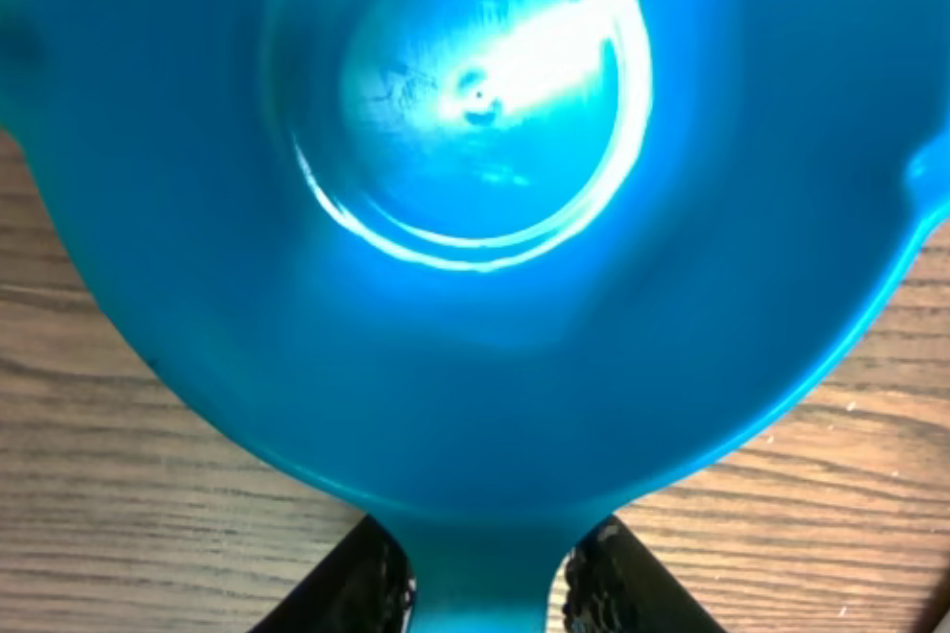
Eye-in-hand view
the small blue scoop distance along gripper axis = 3.1 cm
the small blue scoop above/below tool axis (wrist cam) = Up 4.1 cm
